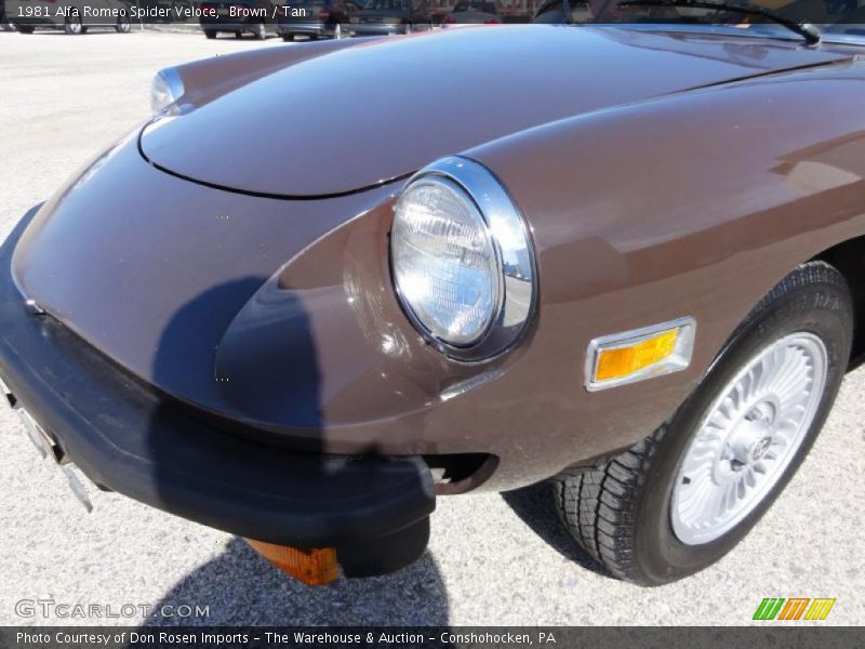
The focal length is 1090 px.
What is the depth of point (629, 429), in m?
1.28
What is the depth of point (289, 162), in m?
1.44
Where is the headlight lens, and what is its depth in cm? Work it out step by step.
Location: (462, 259)
Edge pixels: (440, 161), (483, 358)
Size in the image = sqrt((483 - 440)^2 + (358 - 161)^2) = 202 px
Physical size ≈ 22.2 cm
Depth = focal length * physical size / size in the image = 1090 * 22.2 / 202 = 119.8 cm
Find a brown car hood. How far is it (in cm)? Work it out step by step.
Location: (431, 101)
Edge pixels: (140, 149), (837, 57)
Size in the image = sqrt((837 - 140)^2 + (149 - 57)^2) = 703 px
Physical size ≈ 99.7 cm
Depth = focal length * physical size / size in the image = 1090 * 99.7 / 703 = 154.6 cm
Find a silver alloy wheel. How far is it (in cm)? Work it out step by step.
Location: (748, 438)
Edge pixels: (681, 540), (813, 334)
Size in the image = sqrt((813 - 681)^2 + (540 - 334)^2) = 245 px
Physical size ≈ 33.9 cm
Depth = focal length * physical size / size in the image = 1090 * 33.9 / 245 = 150.8 cm
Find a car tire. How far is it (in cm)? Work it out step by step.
Location: (662, 463)
Edge pixels: (607, 567), (847, 288)
Size in the image = sqrt((847 - 607)^2 + (567 - 288)^2) = 368 px
Physical size ≈ 48.0 cm
Depth = focal length * physical size / size in the image = 1090 * 48.0 / 368 = 142.2 cm
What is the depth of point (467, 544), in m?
1.59
